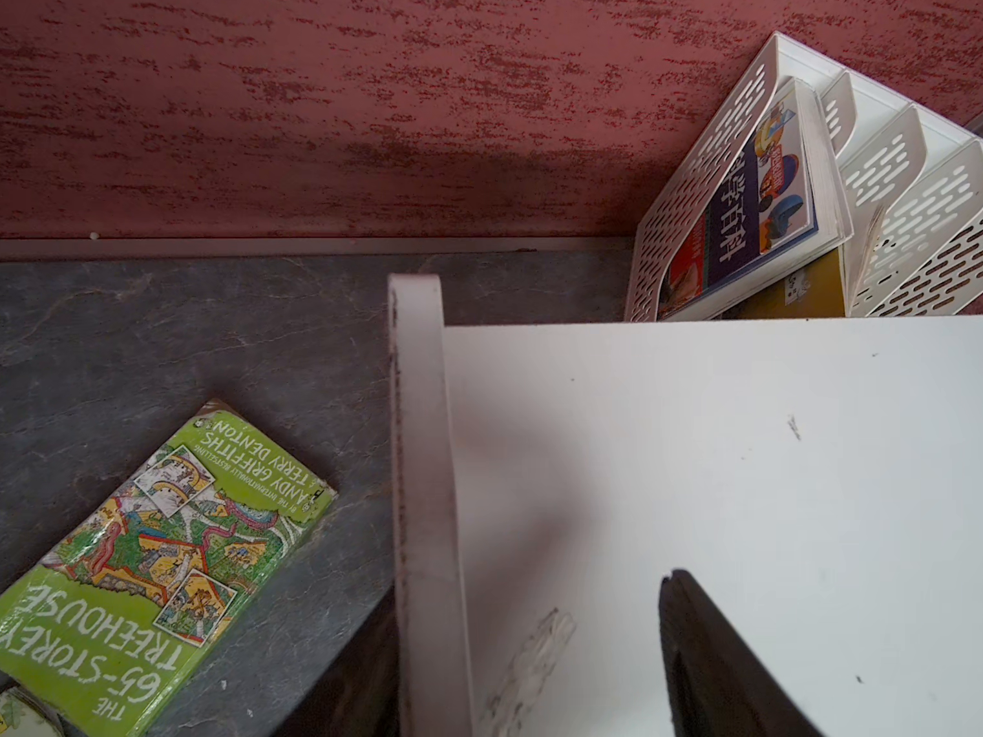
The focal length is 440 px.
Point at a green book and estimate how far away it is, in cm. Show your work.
Pixel: (103, 630)
Edges: (87, 519), (223, 632)
Span in pixels = √((223 − 87)² + (632 − 519)²) = 177 px
Real span ≈ 12.6 cm
Distance from the camera = focal length × real span / span in pixels = 440 × 12.6 / 177 = 31.3 cm
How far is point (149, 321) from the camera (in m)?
0.418
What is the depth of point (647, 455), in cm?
12.7
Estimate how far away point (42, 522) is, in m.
0.342
